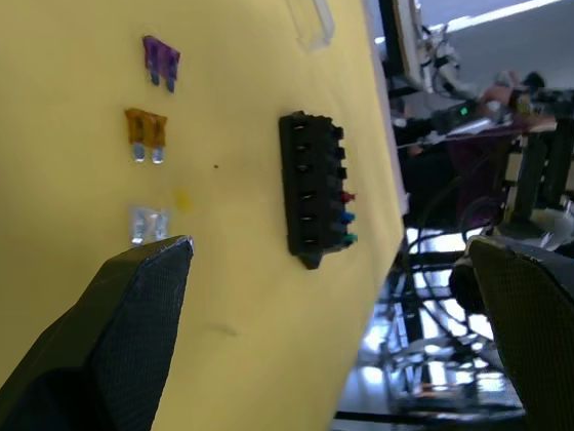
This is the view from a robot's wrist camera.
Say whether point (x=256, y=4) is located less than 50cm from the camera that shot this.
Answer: Yep
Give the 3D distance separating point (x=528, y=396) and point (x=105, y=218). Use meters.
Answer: They're about 0.127m apart.
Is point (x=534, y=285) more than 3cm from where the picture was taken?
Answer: Yep
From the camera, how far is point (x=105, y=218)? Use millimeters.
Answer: 135mm.
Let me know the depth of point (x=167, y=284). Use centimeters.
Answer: Looks like 8.7cm.
